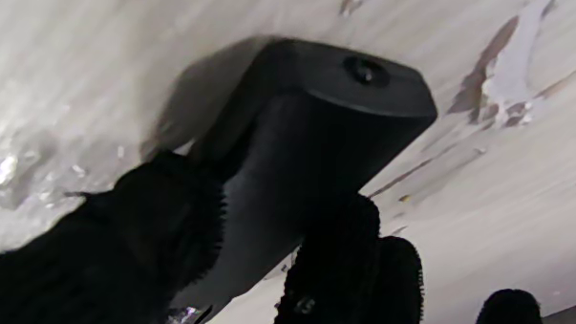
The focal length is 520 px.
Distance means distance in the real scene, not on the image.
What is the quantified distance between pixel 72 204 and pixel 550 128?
116 millimetres

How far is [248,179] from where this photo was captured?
107 mm

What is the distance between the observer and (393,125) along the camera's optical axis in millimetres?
98

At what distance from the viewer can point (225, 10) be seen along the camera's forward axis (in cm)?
8.0

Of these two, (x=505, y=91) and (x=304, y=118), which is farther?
(x=505, y=91)

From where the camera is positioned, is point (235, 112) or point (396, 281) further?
point (396, 281)

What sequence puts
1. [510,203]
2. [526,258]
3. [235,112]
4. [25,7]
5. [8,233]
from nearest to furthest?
[25,7] < [235,112] < [8,233] < [510,203] < [526,258]

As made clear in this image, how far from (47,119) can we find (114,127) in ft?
0.034

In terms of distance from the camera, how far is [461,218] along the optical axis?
0.170 m

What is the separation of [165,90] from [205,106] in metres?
0.011

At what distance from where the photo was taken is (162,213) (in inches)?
3.08

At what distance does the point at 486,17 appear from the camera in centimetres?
9.3

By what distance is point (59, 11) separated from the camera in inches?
2.95

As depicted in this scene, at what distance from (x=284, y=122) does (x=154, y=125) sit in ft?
0.079

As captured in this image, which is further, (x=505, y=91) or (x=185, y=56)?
(x=505, y=91)

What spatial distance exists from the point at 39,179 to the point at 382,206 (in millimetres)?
87

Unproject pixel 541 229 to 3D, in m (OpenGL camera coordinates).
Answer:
(0.101, -0.027, -0.199)

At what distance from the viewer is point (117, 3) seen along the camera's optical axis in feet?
0.248

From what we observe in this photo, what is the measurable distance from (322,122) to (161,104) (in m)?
0.028

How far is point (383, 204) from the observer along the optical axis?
5.79 inches

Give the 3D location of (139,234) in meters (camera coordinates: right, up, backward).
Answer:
(-0.020, -0.010, -0.073)

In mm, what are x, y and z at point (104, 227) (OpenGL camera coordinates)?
(-24, -9, -71)

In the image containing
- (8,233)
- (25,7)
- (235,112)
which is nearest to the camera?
(25,7)
